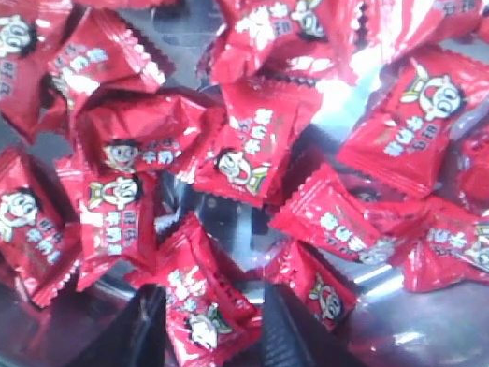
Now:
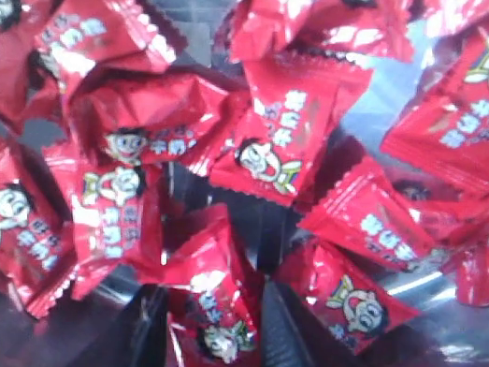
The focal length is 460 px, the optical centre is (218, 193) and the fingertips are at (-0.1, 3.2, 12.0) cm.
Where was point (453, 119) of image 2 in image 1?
[393, 132]
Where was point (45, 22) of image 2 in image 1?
[56, 51]
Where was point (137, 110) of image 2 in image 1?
[129, 125]
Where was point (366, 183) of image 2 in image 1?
[324, 187]
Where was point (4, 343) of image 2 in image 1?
[12, 328]
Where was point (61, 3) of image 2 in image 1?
[70, 35]
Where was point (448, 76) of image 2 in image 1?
[388, 97]
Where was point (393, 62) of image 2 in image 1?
[342, 85]
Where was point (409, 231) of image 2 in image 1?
[360, 226]
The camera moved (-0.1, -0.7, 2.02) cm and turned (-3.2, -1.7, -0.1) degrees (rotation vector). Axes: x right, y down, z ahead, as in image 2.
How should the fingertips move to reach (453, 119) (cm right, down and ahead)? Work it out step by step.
Match in image 1: (393, 132)
Lens distortion: small
With the camera's turn undone = (393, 132) rotated by (3.2, 1.7, 0.1) degrees = (411, 105)
Shift in x = 411 − 453 = -42 px
Pixels from centre = 411 − 218 = 193 px
Depth = (focal length × move right − pixels from centre × move ahead) ÷ shift = (460 × (-0.1) − 193 × 2.02) ÷ (-42) = (-46 − 389.86) ÷ (-42) = -435.86 ÷ (-42) = 10.4 cm
Right of the camera = (x − centre x) × depth ÷ focal length = (453 − 218) × 10.4 ÷ 460 = 5.3 cm
Down from the camera = (y − centre y) × depth ÷ focal length = (119 − 193) × 10.4 ÷ 460 = -1.7 cm
Offset = (right, down, depth) − fingertips = (5.3, -1.7, 10.4) − (-0.1, 3.2, 12.0) = (5.4, -4.9, -1.6) cm
Is that point where the fingertips would close? no
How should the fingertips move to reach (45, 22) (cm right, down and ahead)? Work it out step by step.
Match in image 1: (56, 51)
Lens distortion: small
With the camera's turn undone = (56, 51) rotated by (3.2, 1.7, 0.1) degrees = (69, 24)
Shift in x = 69 − 45 = 24 px
Pixels from centre = 69 − 218 = -149 px
Depth = (focal length × move right − pixels from centre × move ahead) ÷ shift = (460 × (-0.1) − (-149) × 2.02) ÷ 24 = (-46 − (-300.98)) ÷ 24 = 254.98 ÷ 24 = 10.6 cm
Right of the camera = (x − centre x) × depth ÷ focal length = (45 − 218) × 10.6 ÷ 460 = -4.0 cm
Down from the camera = (y − centre y) × depth ÷ focal length = (22 − 193) × 10.6 ÷ 460 = -3.9 cm
Offset = (right, down, depth) − fingertips = (-4.0, -3.9, 10.6) − (-0.1, 3.2, 12.0) = (-3.9, -7.1, -1.4) cm
Is that point where the fingertips would close? no
